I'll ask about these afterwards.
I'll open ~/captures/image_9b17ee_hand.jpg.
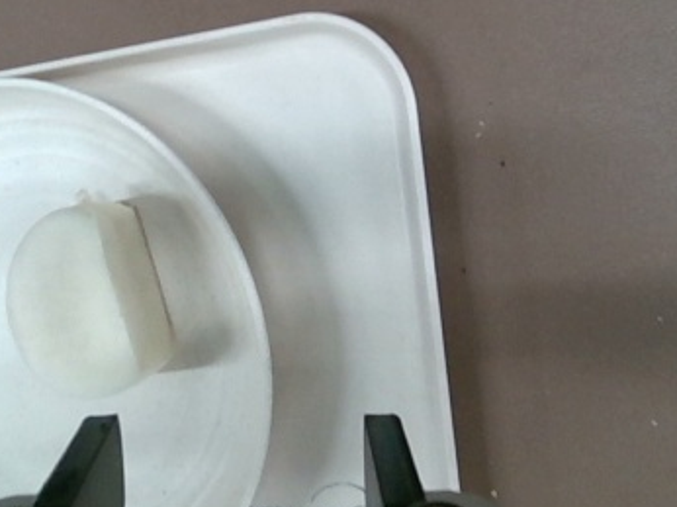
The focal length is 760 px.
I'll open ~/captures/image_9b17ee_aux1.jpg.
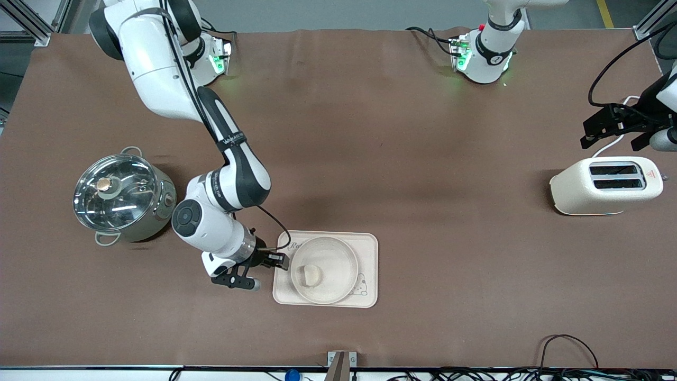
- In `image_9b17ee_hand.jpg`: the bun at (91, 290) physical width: 50 mm
